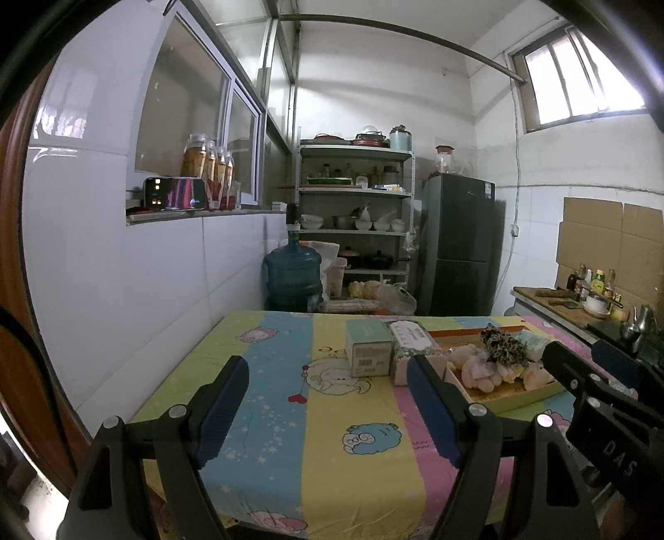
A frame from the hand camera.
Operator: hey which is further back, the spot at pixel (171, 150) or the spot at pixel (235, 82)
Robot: spot at pixel (235, 82)
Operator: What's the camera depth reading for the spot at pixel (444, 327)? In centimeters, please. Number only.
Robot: 58
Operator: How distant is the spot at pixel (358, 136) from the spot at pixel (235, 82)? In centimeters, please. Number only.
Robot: 143
